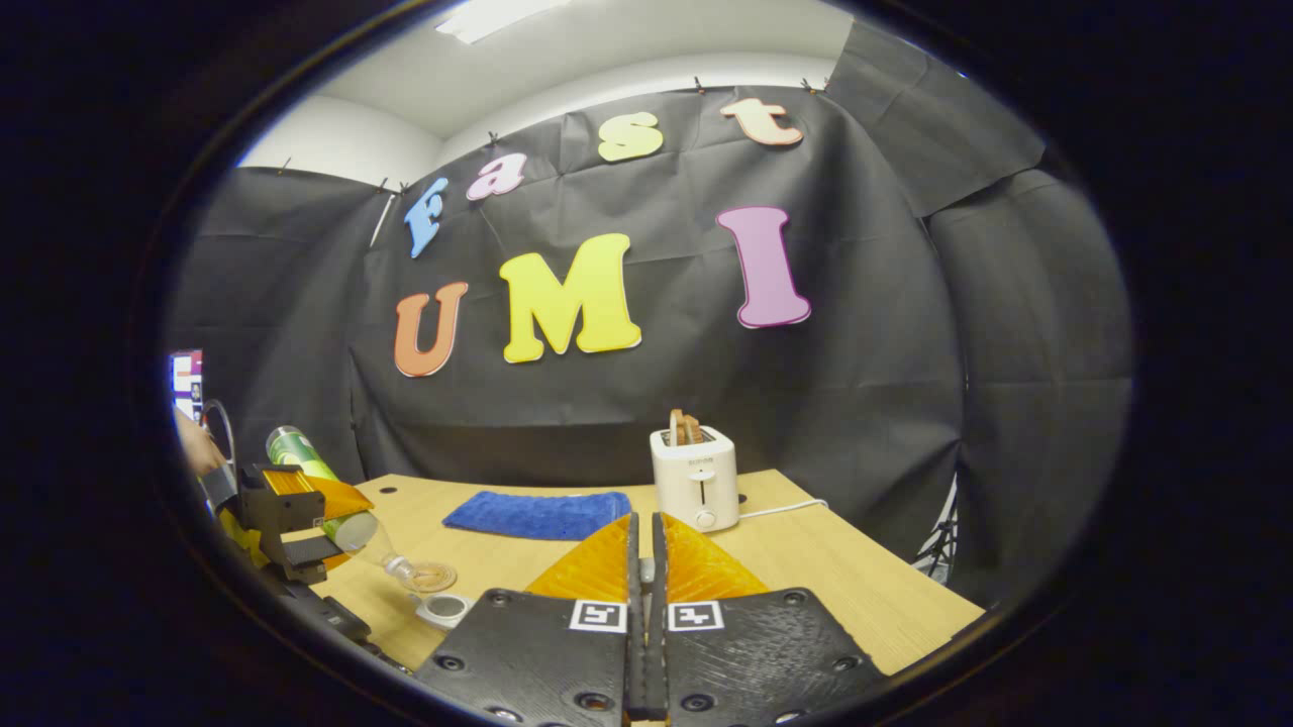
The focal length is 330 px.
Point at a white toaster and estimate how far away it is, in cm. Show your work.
Location: (693, 468)
Edges: (655, 483), (736, 475)
Span in pixels = √((736 - 655)² + (483 - 475)²) = 81 px
Real span ≈ 11.4 cm
Depth = focal length · real span / span in pixels = 330 · 11.4 / 81 = 46.4 cm
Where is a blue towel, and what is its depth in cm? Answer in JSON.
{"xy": [545, 518], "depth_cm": 55.9}
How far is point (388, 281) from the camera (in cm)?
83.3
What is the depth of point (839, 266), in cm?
54.0
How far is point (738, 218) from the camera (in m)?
0.600
